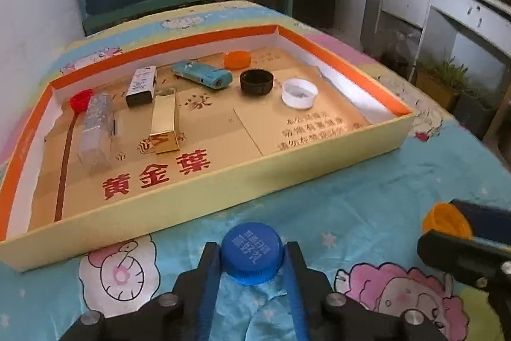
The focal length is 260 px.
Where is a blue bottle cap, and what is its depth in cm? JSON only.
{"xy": [252, 254], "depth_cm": 11.6}
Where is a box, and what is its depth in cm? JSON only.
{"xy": [153, 192], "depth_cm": 11.6}
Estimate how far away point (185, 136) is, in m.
0.190
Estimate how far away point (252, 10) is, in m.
0.504
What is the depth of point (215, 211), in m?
0.146
